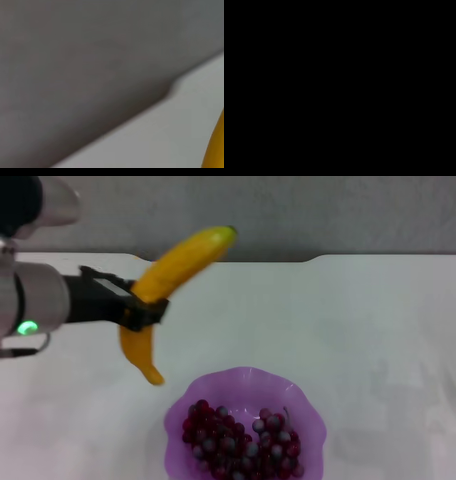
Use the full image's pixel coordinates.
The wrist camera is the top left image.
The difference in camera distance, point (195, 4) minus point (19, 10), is 0.166 m.
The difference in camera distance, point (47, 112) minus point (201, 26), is -0.110 m.
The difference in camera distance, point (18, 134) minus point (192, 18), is -0.103 m.
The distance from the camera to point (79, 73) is 0.547 m.
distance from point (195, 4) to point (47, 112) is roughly 0.273 m
